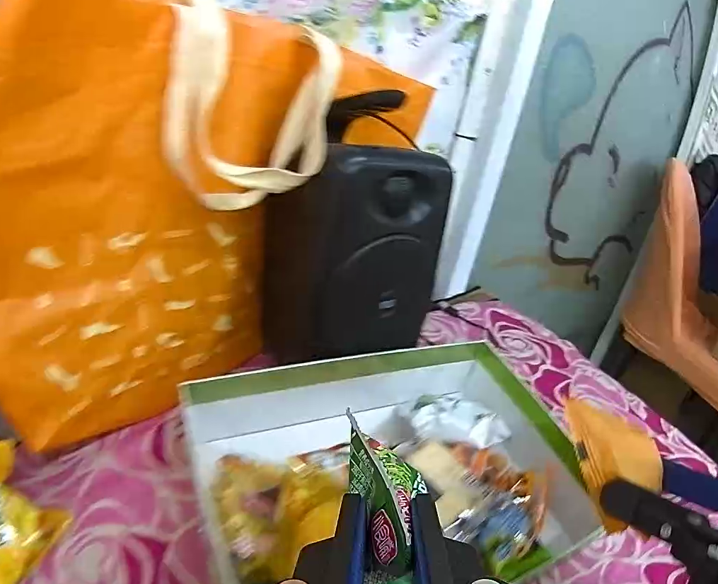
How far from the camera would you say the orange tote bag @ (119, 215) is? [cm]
26.6 cm.
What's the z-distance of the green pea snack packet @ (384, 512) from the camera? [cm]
It's about 10.2 cm away.
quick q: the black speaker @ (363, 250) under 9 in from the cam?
Nope.
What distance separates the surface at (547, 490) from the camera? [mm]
Close to 316 mm.
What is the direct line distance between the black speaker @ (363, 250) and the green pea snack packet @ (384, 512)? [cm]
That's roughly 23.0 cm.
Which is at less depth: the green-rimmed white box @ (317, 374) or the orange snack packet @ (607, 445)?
I'd say the orange snack packet.
